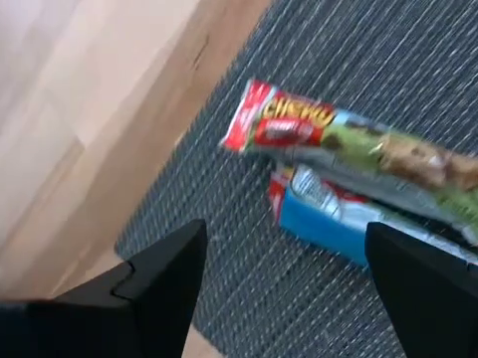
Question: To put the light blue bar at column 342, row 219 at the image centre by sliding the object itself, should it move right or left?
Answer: left

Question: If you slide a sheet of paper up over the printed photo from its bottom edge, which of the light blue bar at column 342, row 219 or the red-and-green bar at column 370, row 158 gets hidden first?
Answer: the light blue bar

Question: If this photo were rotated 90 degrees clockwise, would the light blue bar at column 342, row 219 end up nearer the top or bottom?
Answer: bottom

